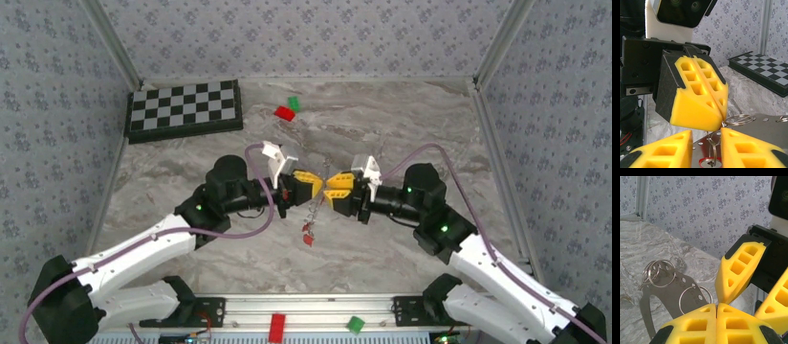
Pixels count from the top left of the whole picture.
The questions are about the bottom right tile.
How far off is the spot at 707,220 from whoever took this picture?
69.4 cm
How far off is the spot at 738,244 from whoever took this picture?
12.6 cm
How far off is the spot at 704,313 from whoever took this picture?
7.5 cm
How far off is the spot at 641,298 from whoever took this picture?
35.4 cm
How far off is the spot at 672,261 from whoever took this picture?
54.9 cm
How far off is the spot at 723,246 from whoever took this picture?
72.0 cm
